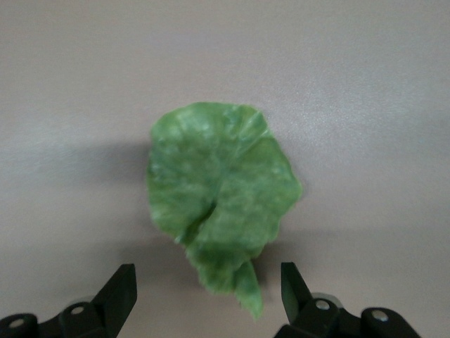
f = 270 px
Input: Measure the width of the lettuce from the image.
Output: 3.9 in.
